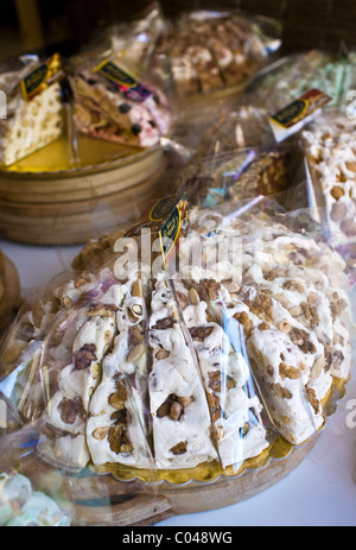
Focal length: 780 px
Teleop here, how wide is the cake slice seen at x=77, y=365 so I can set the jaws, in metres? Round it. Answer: 0.04 m
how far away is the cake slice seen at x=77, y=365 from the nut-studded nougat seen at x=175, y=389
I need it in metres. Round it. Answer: 0.07 m
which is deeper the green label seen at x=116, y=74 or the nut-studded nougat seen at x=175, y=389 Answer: the green label
